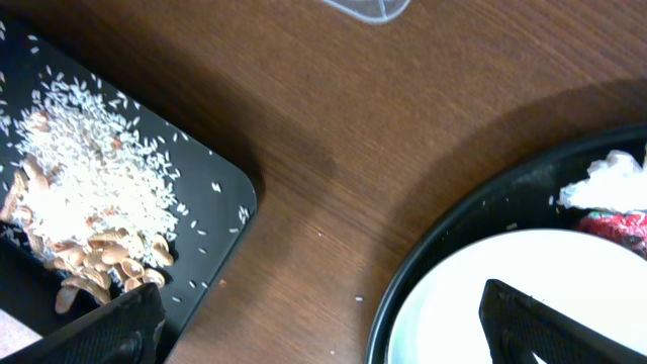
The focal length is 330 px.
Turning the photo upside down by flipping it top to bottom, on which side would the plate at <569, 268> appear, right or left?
right

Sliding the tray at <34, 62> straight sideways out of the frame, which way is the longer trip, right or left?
right

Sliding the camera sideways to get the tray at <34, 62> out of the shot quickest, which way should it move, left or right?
right

